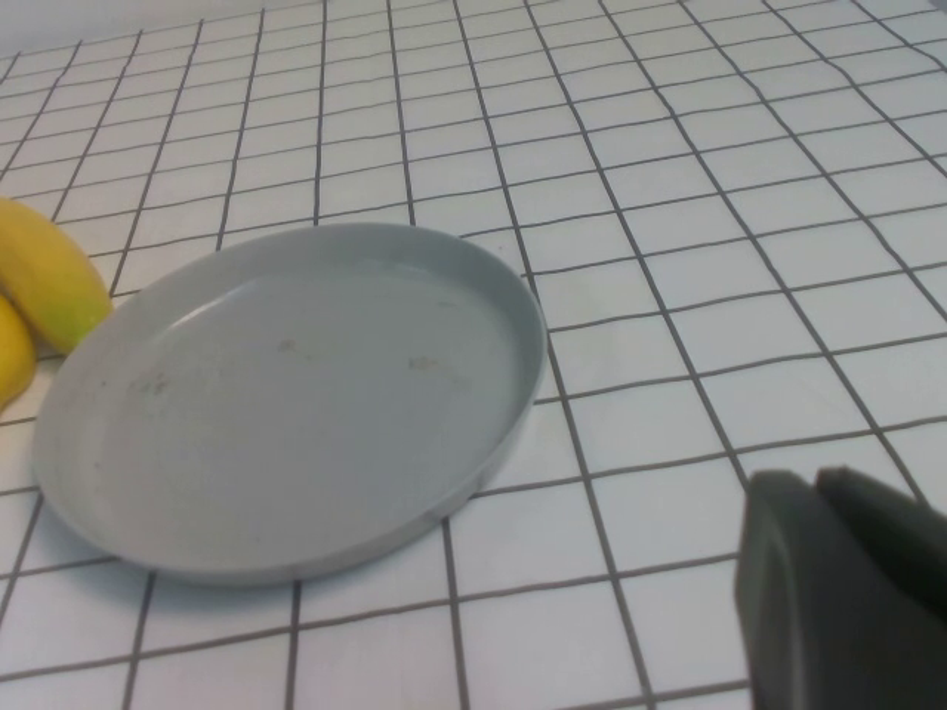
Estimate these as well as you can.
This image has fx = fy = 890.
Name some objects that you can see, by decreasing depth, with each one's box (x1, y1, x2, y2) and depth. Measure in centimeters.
- yellow banana: [0, 198, 112, 354]; 38.7 cm
- gray plate: [33, 225, 545, 584]; 34.6 cm

